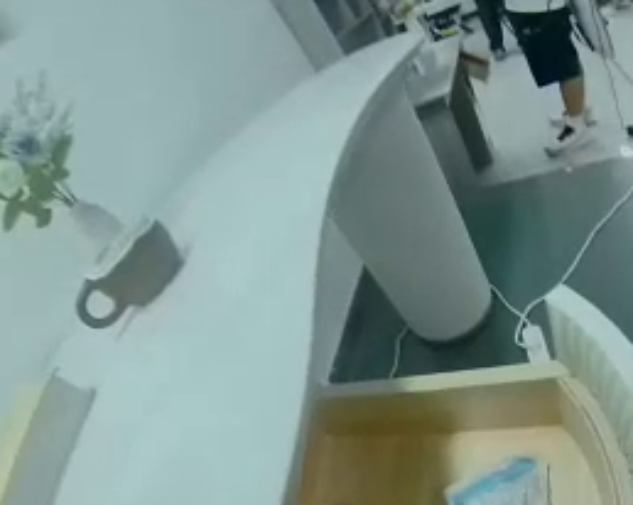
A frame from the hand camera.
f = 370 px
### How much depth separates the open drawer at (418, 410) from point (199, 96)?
26.9 in.

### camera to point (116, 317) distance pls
15.9 in.

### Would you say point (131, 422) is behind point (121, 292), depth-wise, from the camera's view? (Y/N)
N.

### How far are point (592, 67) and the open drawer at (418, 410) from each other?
120.8 in.

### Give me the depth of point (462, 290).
38.0 in.

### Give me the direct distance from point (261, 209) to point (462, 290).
29.0 in.

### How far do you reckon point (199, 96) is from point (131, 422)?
36.1 in.

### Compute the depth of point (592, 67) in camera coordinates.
86.3 in.

